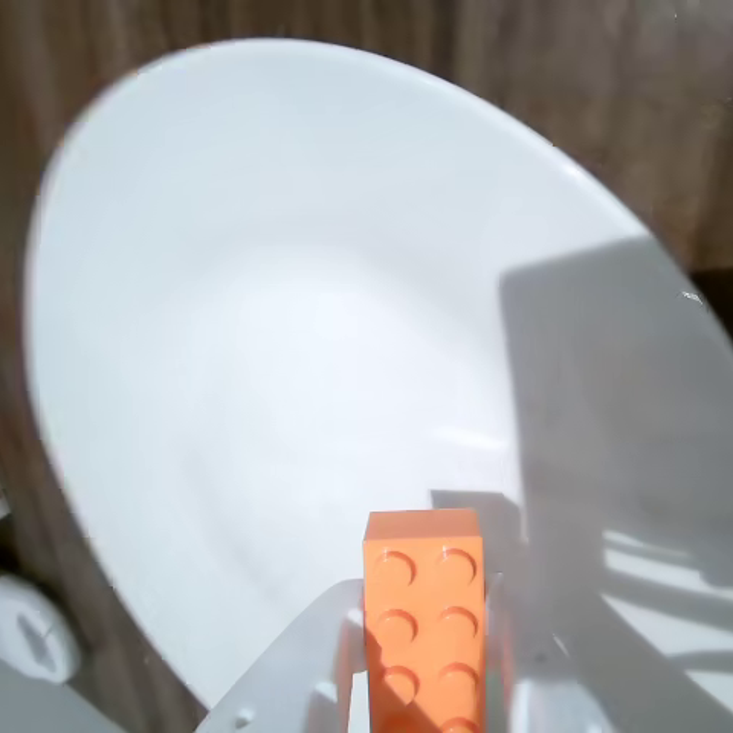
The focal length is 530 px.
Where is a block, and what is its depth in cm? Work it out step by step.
Pixel: (426, 613)
Edges: (364, 620), (483, 620)
Size in the image = 483 − 364 = 119 px
True size ≈ 2.0 cm
Distance from the camera = focal length × true size ÷ size in the image = 530 × 2.0 ÷ 119 = 8.9 cm
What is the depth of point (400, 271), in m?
0.102
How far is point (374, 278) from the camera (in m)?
0.107
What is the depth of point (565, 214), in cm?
7.4
